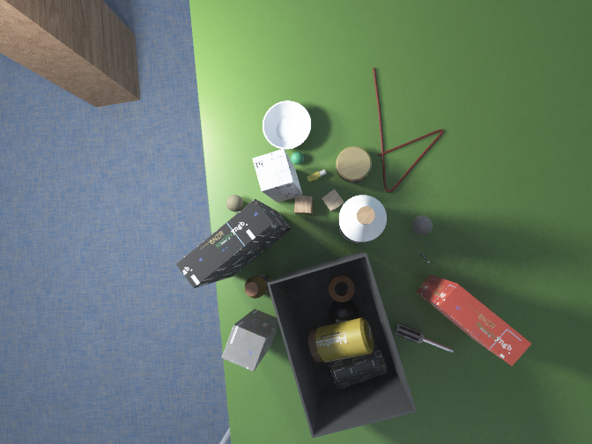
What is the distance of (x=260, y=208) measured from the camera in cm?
71.4

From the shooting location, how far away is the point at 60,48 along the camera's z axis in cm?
142.8

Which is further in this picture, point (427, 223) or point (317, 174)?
point (317, 174)

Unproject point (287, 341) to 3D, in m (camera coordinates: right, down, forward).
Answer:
(-0.016, 0.233, 0.766)

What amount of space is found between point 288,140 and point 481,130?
465 millimetres

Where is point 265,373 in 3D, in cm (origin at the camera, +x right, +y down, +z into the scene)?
(-7.5, 37.4, 97.2)

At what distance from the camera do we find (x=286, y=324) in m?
0.810

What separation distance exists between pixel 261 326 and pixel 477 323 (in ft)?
1.399

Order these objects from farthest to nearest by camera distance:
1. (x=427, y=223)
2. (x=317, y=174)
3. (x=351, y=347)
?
1. (x=317, y=174)
2. (x=427, y=223)
3. (x=351, y=347)

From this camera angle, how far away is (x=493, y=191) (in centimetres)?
94.1

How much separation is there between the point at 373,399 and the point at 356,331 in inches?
5.80

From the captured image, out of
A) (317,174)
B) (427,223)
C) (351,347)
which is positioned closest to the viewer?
(351,347)

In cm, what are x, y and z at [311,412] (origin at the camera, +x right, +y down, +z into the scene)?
(3.1, 37.9, 78.2)

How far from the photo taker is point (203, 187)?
6.209 feet

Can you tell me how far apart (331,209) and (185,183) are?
115.7cm

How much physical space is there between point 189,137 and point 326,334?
1386mm

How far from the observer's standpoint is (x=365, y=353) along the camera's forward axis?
81.6 cm

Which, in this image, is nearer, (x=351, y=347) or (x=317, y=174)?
(x=351, y=347)

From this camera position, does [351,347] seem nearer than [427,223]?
Yes

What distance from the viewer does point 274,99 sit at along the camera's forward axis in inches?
39.77

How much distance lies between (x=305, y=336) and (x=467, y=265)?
16.63 inches

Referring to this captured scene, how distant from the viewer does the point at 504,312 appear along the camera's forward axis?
0.922 meters

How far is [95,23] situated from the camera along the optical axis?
1.623 meters
